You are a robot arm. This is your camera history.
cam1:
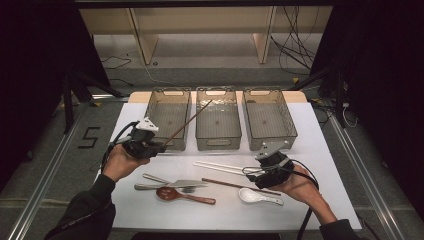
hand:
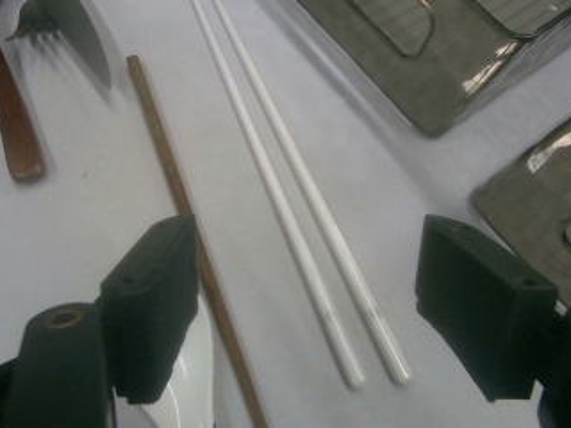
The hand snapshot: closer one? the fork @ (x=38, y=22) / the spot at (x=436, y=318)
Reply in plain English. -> For the fork @ (x=38, y=22) versus the spot at (x=436, y=318), closer to the camera is the spot at (x=436, y=318).
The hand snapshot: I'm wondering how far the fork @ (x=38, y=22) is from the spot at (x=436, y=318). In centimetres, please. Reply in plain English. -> The spot at (x=436, y=318) and the fork @ (x=38, y=22) are 25.6 cm apart.
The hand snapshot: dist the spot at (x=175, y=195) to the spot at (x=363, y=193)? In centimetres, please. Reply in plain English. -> Measured point to point, the spot at (x=175, y=195) and the spot at (x=363, y=193) are 9.7 cm apart.
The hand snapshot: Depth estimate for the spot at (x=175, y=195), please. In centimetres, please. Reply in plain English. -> The depth of the spot at (x=175, y=195) is 19.2 cm.
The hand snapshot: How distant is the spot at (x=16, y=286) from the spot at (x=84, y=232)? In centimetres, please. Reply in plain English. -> The actual distance between the spot at (x=84, y=232) and the spot at (x=16, y=286) is close to 3.6 cm.
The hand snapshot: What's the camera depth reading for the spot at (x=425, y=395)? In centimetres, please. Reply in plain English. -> From where the picture was taken, the spot at (x=425, y=395) is about 17.5 cm away.
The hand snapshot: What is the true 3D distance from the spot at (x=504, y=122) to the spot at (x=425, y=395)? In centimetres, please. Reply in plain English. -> The direct distance between the spot at (x=504, y=122) and the spot at (x=425, y=395) works out to 16.4 cm.
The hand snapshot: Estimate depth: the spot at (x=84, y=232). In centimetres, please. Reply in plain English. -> The range from the camera to the spot at (x=84, y=232) is 18.0 cm.
